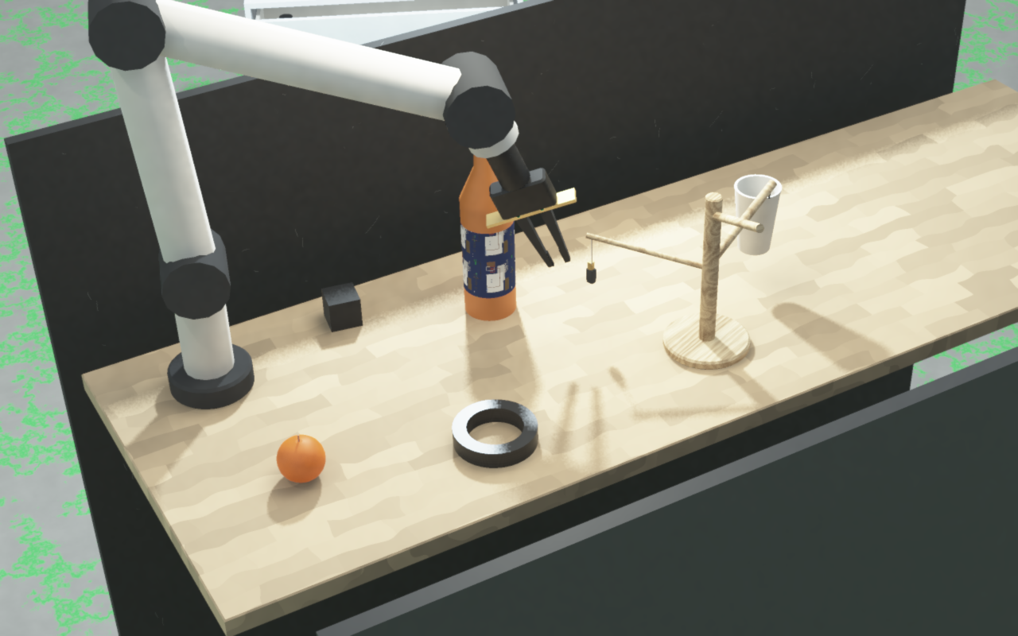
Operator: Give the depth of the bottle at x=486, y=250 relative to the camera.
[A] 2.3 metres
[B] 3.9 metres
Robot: A
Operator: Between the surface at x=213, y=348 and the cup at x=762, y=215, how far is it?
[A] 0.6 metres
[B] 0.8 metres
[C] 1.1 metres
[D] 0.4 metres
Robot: B
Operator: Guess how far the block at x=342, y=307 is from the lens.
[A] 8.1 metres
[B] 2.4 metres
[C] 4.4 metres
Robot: B
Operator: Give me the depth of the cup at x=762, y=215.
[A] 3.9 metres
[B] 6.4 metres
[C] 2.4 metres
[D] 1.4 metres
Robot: C
